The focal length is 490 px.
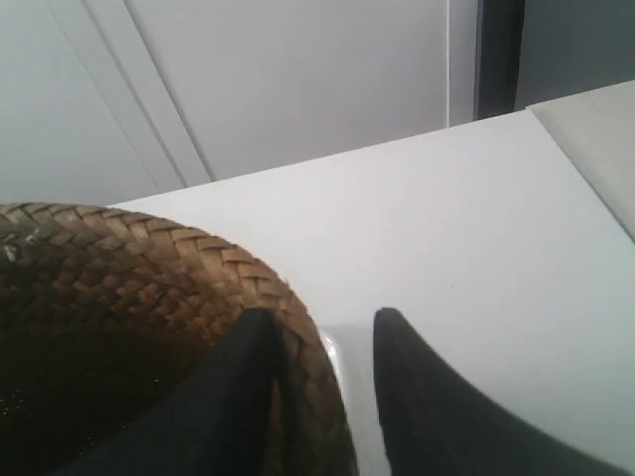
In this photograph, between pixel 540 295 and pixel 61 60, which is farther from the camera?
pixel 61 60

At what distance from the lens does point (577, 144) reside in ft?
1.580

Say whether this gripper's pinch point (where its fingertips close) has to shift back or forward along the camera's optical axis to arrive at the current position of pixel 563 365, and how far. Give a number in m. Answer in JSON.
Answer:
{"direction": "forward", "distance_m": 0.216}

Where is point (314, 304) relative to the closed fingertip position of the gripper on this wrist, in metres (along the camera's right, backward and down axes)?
(-0.003, -0.293, 0.041)

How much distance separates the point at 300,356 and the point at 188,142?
0.646 meters

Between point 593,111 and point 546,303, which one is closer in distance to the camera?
point 546,303

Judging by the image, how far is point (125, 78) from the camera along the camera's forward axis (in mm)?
625

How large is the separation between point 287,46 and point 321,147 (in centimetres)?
16.7

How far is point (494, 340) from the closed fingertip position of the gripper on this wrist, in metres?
0.277

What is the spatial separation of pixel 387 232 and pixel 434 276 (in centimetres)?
6.5

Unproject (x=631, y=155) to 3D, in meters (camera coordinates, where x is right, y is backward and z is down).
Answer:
(0.292, -0.457, -0.057)

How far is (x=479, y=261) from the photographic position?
410 mm

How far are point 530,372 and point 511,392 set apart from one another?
0.79 inches

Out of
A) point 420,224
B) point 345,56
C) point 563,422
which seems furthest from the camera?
point 345,56

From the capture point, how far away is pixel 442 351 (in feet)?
1.185

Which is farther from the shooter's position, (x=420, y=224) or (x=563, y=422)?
(x=420, y=224)

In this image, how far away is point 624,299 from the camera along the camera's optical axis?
0.359 meters

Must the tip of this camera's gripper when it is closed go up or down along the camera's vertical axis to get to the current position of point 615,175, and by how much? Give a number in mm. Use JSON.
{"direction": "up", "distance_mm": 71}

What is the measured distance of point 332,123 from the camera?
71.3 centimetres

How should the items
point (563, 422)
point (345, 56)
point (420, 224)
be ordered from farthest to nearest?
point (345, 56) → point (420, 224) → point (563, 422)

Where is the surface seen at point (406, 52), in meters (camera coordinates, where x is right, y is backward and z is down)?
(0.120, -0.654, -0.219)

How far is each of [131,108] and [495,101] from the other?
0.510 metres

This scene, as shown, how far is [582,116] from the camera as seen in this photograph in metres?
0.509

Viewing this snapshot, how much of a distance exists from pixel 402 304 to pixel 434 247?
0.214 feet

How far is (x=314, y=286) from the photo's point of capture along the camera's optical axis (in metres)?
0.428

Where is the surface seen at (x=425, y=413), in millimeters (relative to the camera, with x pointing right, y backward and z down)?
(16, -73, 29)

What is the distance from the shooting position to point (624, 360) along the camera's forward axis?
330 millimetres
